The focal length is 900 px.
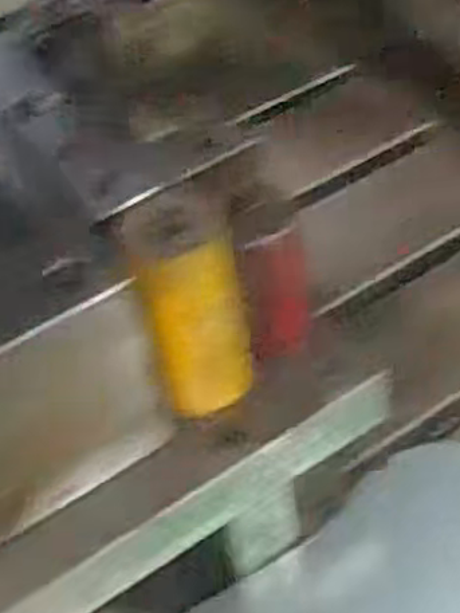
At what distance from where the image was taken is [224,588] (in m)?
0.557

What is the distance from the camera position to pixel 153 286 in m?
0.426

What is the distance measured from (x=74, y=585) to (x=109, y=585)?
0.063 feet

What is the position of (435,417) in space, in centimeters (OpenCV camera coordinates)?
(16.6, 9.0, 71.5)

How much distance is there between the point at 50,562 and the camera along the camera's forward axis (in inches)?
17.77

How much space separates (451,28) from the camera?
1.690 meters

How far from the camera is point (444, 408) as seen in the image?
0.716 metres

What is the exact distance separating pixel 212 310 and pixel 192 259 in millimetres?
30

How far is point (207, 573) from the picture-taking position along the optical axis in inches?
21.78

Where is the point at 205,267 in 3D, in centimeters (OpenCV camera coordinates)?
(-1.1, -1.8, 43.3)

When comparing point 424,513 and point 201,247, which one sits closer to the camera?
point 201,247

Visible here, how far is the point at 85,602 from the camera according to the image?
0.457 m

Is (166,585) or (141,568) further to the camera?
(166,585)

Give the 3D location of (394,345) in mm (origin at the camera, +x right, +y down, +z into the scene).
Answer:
(140, 33, 756)

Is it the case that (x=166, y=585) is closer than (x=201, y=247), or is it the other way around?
(x=201, y=247)

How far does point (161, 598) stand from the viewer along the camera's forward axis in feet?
1.785

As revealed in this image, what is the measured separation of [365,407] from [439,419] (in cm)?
21.3

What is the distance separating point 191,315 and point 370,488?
0.214 m

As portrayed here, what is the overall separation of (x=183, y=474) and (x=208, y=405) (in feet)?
0.126

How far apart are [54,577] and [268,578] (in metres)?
0.161

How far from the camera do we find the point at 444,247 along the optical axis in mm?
796
